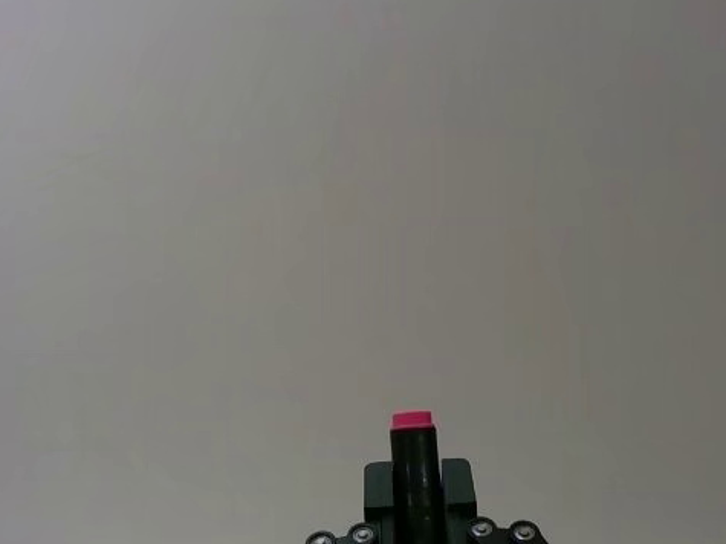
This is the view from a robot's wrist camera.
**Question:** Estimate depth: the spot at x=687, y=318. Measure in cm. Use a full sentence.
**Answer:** The spot at x=687, y=318 lies at roughly 28.3 centimeters from the camera.

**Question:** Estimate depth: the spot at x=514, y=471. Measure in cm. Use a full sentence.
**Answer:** Seen from the camera, the spot at x=514, y=471 lies at a depth of 34.5 centimeters.

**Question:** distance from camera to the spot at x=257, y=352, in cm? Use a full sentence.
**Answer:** The range from the camera to the spot at x=257, y=352 is 39.0 centimeters.

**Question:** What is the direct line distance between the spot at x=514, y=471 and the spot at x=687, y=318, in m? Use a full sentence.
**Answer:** The vector from the spot at x=514, y=471 to the spot at x=687, y=318 has a length of 0.133 meters.

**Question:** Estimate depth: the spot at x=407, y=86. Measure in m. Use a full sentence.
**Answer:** Along the camera's viewing axis, the spot at x=407, y=86 is 0.302 meters out.

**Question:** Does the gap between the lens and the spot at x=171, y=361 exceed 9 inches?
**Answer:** Yes.

